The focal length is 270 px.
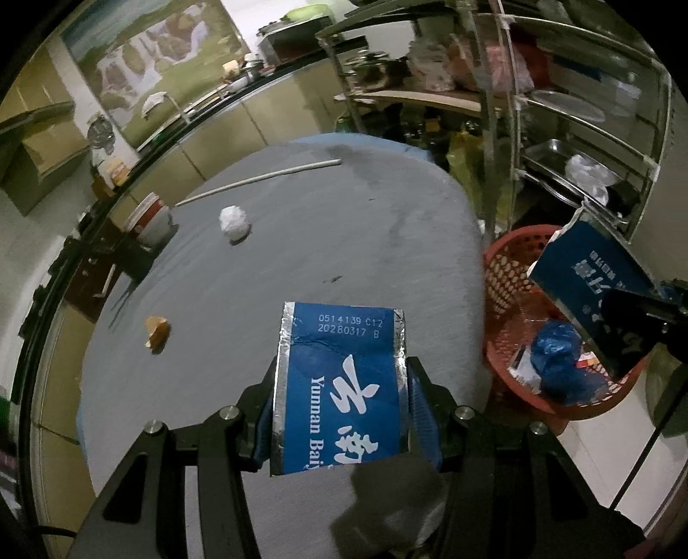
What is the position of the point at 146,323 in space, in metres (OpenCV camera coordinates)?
(-0.289, 0.042, 0.306)

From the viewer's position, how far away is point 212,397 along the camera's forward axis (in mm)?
234

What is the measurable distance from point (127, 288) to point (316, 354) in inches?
25.80

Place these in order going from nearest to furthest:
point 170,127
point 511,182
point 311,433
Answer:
point 311,433, point 511,182, point 170,127

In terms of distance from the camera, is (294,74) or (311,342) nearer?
(311,342)

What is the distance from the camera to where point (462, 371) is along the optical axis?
6.76 inches

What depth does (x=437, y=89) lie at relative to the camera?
535mm

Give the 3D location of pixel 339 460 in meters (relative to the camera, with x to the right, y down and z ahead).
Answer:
(-0.001, 0.058, 0.079)

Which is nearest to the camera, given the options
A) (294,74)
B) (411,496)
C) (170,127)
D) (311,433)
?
(311,433)

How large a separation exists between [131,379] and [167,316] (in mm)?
124

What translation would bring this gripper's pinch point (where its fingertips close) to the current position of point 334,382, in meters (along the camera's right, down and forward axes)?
(-0.003, -0.002, -0.035)

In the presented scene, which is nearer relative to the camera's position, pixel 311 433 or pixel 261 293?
pixel 311 433

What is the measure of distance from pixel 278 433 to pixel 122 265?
1.956ft

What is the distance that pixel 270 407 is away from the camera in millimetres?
86

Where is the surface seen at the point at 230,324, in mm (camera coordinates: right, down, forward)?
(-129, 33, 281)

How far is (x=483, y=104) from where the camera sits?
1.259ft

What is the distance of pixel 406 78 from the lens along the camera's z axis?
697 millimetres

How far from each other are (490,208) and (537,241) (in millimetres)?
398

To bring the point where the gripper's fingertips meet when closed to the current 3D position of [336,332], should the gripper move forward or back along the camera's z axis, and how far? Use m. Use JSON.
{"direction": "back", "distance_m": 0.024}

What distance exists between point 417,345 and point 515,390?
0.345 ft

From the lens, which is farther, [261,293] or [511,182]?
[511,182]

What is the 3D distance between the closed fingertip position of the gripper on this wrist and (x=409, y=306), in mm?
105

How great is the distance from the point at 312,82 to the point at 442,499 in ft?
5.777

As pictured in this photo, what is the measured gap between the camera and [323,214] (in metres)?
0.330

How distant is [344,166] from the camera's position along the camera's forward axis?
1.279 ft

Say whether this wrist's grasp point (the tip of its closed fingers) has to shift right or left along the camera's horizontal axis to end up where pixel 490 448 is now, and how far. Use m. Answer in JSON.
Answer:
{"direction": "right", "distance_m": 0.042}

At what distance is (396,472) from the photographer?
0.148 m
